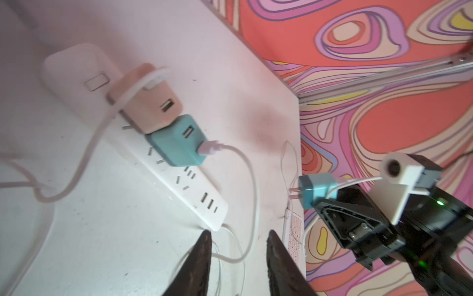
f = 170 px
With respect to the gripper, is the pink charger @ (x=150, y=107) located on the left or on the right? Left
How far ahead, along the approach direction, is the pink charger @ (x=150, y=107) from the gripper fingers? 6.1 centimetres
